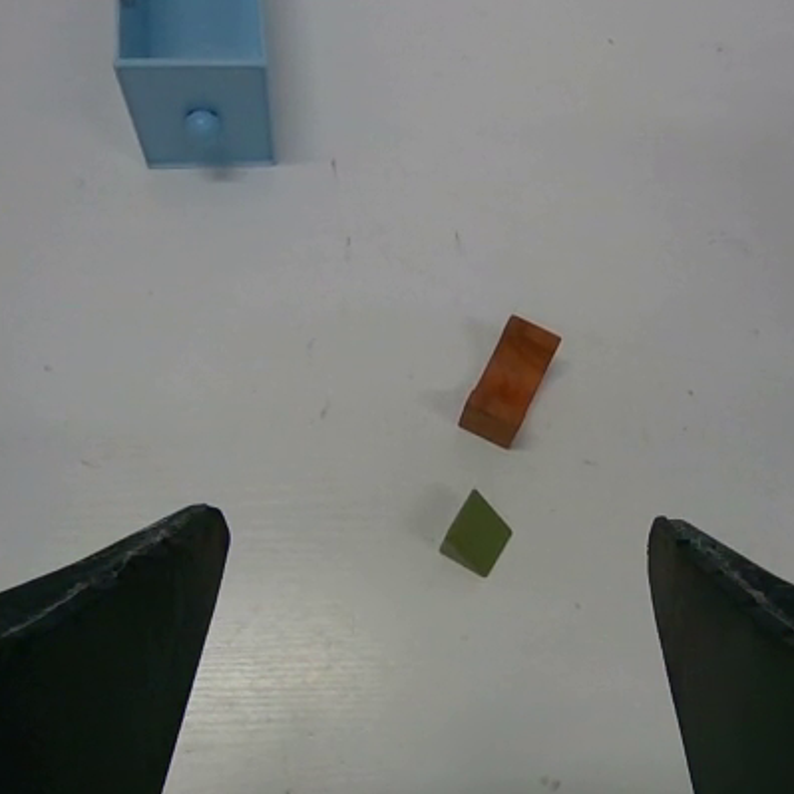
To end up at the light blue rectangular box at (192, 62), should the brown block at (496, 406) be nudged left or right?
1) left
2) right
1)
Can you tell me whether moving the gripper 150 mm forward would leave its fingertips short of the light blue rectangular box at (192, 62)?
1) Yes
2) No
1)
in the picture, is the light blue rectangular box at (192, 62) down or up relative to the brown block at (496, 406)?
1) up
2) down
1)
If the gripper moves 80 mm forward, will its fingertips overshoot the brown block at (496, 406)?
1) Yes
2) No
2)
